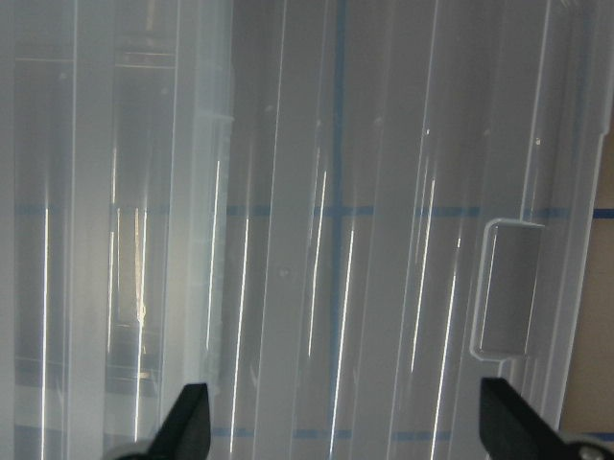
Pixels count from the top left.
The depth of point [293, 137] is 17.3in.
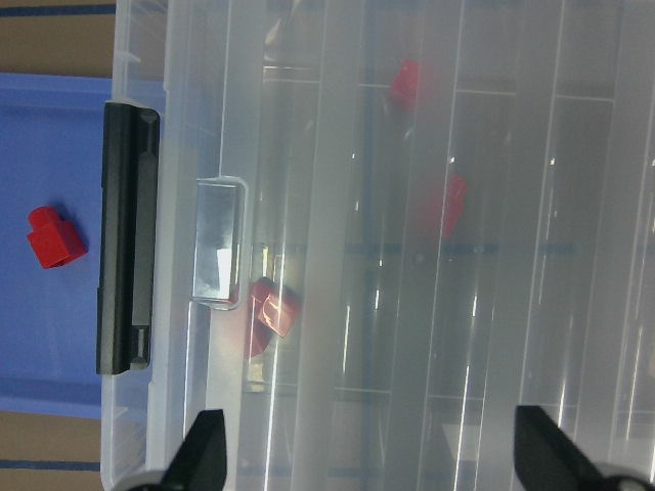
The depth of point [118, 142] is 12.0in.
